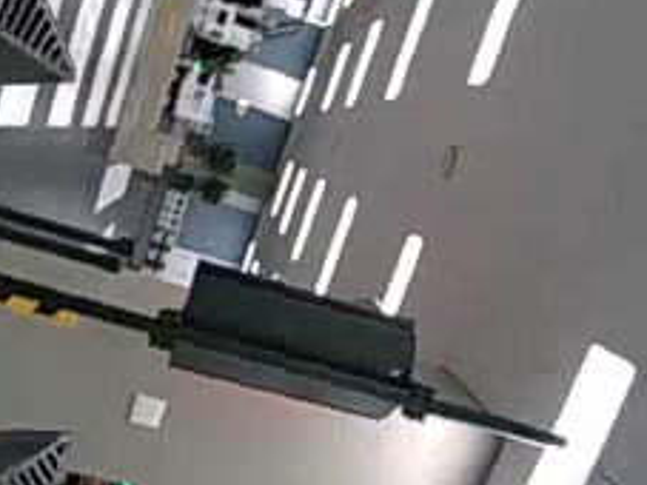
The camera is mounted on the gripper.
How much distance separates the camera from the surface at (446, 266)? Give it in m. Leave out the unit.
3.73
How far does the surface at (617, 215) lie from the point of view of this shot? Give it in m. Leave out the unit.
2.41
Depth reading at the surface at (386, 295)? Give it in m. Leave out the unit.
4.50
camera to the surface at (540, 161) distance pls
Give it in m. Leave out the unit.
3.10
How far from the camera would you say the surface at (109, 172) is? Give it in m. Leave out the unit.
5.92
